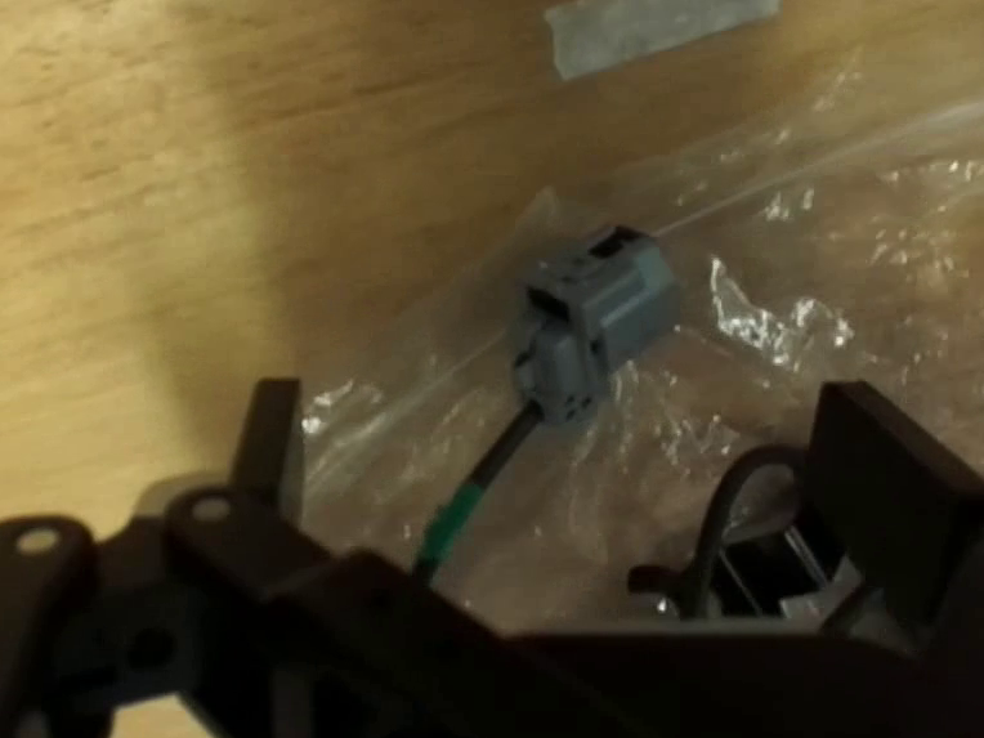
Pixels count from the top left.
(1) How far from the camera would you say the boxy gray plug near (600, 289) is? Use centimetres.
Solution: Roughly 17.1 centimetres.
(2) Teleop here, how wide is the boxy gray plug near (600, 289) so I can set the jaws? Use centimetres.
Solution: Roughly 2.6 centimetres.
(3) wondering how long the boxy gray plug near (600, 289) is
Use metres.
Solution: Roughly 0.038 metres.
